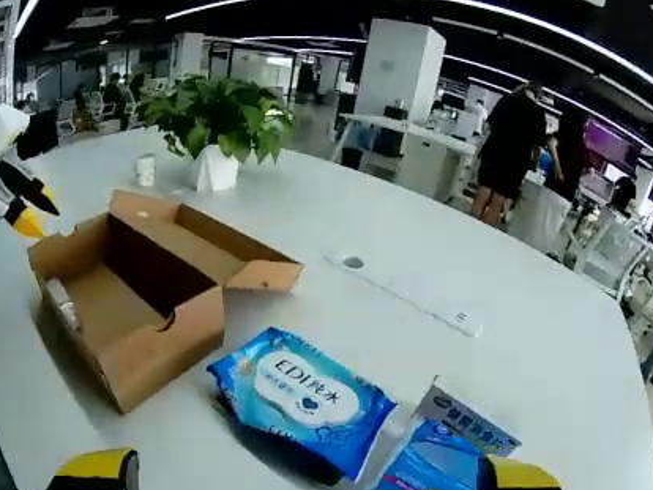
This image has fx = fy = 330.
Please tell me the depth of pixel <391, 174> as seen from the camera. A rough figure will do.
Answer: around 444 centimetres
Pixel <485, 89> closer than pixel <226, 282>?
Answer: no
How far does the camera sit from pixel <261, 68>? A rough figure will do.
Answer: around 564 centimetres
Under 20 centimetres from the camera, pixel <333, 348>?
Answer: no
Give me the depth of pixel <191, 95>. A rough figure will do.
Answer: around 63 centimetres
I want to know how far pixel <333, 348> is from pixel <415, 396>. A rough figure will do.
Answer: around 12 centimetres
